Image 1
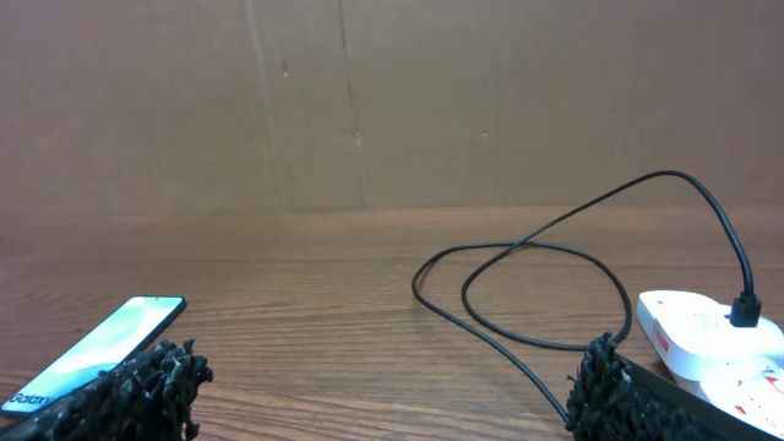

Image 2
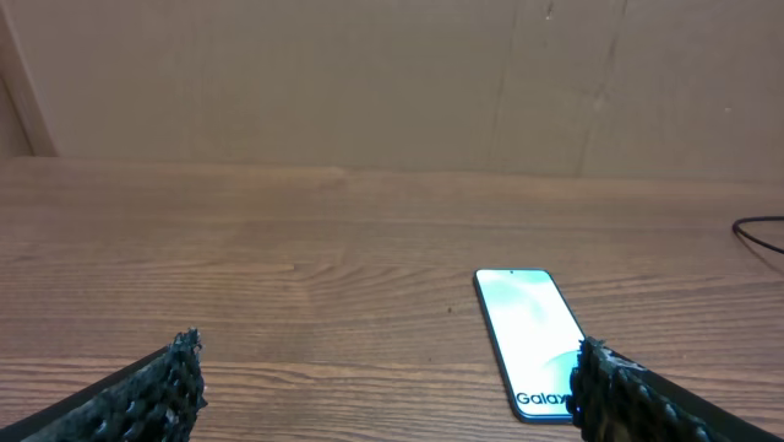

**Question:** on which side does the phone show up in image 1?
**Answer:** left

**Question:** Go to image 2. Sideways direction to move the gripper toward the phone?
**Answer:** right

